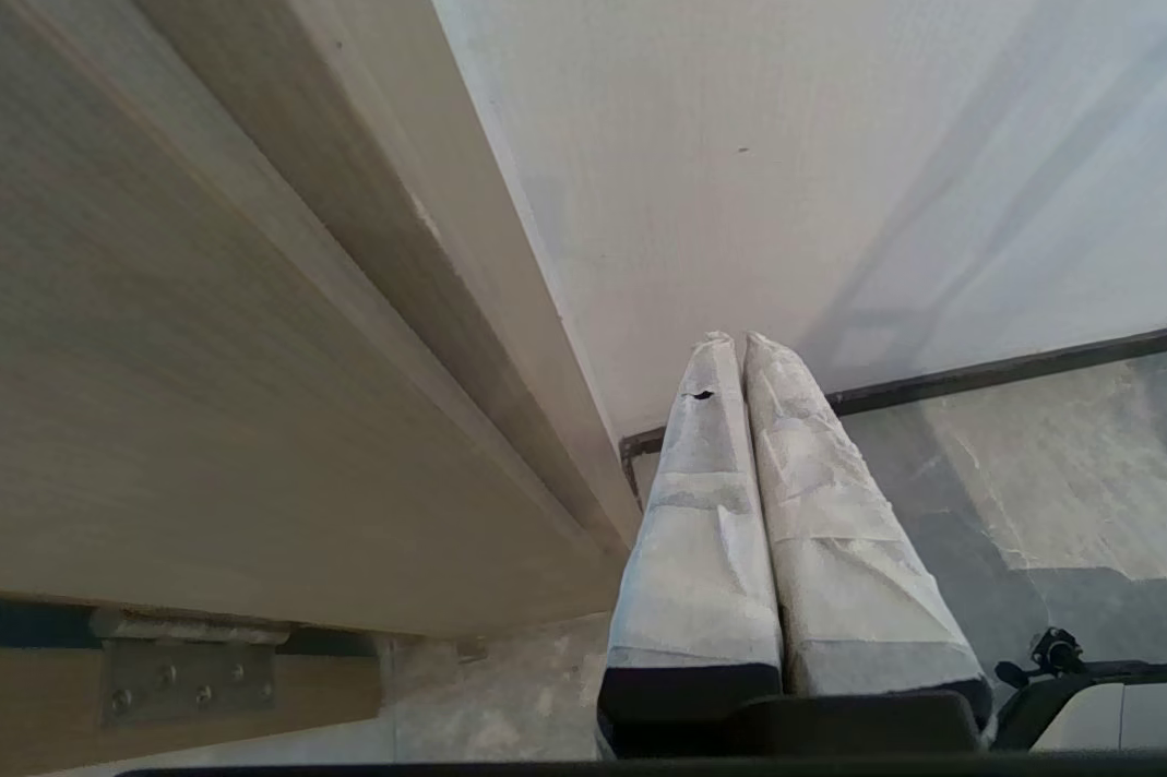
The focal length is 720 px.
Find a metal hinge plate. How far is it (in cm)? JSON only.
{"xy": [183, 682], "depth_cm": 39.1}
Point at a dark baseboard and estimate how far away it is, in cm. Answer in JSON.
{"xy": [989, 374], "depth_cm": 76.9}
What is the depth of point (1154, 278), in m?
0.617
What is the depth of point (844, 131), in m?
0.354
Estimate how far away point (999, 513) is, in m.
0.730
